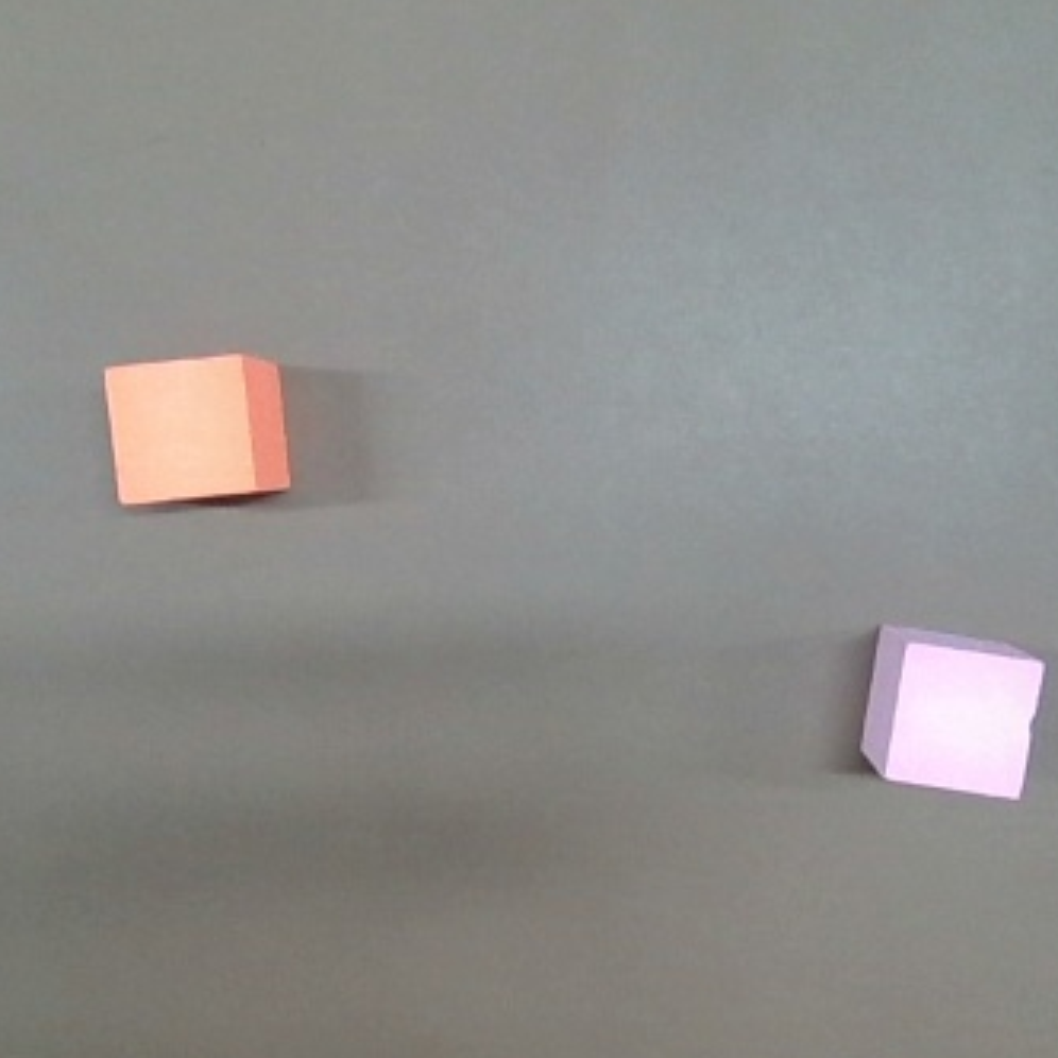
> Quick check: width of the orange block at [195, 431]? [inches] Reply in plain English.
The real-world width of the orange block at [195, 431] is close to 2.9 inches.
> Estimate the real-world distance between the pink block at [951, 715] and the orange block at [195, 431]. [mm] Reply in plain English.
The pink block at [951, 715] and the orange block at [195, 431] sit about 347 millimeters from each other.
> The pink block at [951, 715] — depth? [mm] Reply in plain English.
Seen from the camera, the pink block at [951, 715] lies at a depth of 529 millimeters.
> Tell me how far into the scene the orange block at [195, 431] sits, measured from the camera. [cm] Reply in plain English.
The z-distance from the camera to the orange block at [195, 431] is 53.2 centimeters.
